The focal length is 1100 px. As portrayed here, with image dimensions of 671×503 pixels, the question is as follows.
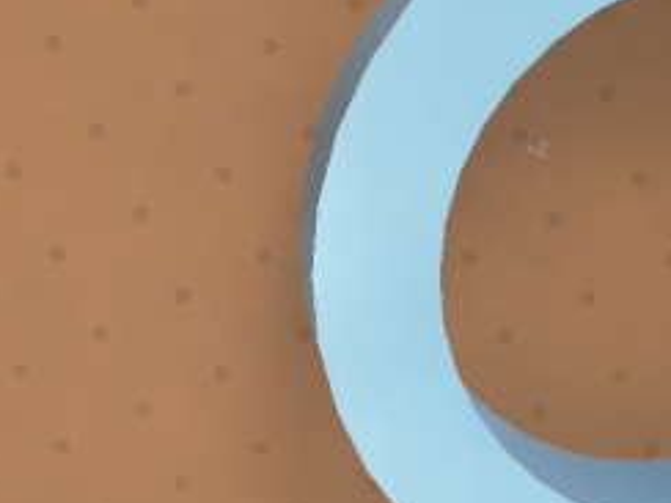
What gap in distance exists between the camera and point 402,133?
13.9 centimetres

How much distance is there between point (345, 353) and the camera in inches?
5.72

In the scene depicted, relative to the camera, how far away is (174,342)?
168 mm

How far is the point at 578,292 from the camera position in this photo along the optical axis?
0.172m

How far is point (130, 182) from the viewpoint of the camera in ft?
0.529

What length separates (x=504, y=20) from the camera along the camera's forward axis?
0.138 m

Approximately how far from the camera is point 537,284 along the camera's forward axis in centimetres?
17.1
